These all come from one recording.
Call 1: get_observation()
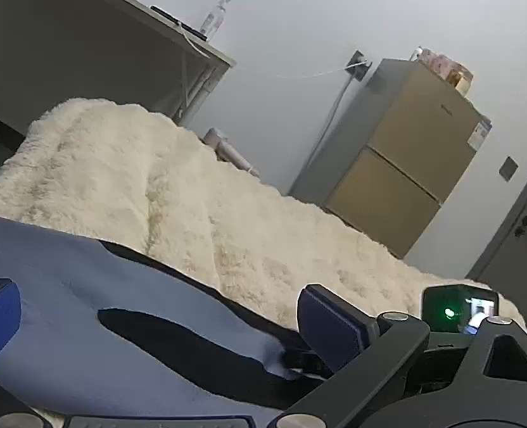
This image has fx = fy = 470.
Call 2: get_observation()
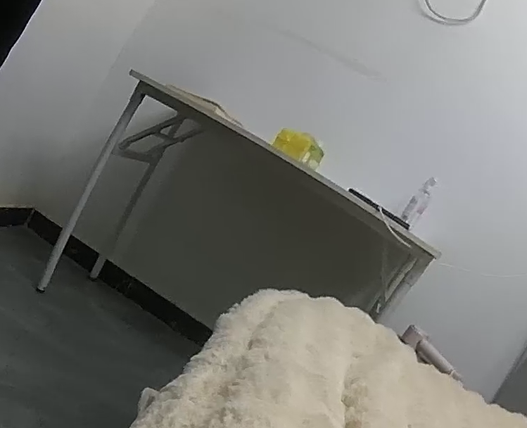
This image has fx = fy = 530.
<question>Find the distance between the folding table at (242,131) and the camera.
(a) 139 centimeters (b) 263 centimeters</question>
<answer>a</answer>
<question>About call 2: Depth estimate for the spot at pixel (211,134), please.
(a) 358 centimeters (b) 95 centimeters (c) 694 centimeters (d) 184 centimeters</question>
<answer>d</answer>
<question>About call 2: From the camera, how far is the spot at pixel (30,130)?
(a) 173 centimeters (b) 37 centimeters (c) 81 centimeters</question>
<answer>a</answer>
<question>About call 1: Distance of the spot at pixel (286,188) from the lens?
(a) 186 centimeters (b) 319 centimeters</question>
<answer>a</answer>
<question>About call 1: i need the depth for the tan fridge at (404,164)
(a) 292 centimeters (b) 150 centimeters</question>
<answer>b</answer>
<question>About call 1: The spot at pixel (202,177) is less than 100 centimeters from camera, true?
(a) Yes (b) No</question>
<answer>a</answer>
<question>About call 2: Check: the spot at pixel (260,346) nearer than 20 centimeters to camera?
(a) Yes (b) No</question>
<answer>b</answer>
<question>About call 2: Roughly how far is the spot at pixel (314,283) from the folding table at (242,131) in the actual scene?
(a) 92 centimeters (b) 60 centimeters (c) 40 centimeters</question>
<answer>b</answer>
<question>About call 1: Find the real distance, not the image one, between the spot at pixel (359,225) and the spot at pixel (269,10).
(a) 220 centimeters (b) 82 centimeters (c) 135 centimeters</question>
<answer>b</answer>
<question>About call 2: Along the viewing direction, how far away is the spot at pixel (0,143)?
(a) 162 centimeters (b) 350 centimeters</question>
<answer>a</answer>
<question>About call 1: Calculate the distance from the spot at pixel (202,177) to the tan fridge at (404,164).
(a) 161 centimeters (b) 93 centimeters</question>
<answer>b</answer>
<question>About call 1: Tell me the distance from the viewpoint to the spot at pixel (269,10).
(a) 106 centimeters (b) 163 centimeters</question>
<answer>b</answer>
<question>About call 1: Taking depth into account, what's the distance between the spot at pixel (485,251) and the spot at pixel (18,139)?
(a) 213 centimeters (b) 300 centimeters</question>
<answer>a</answer>
